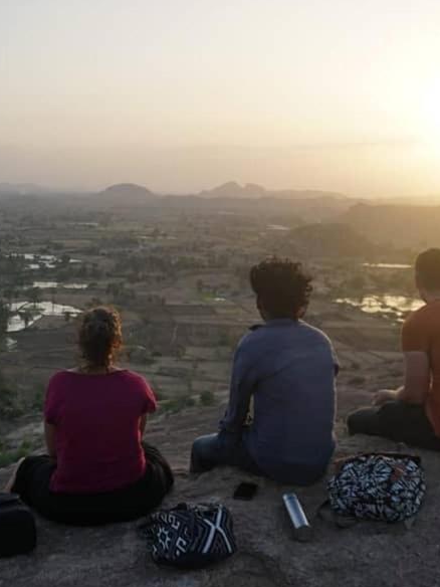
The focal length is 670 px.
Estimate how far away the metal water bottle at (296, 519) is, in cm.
459.0
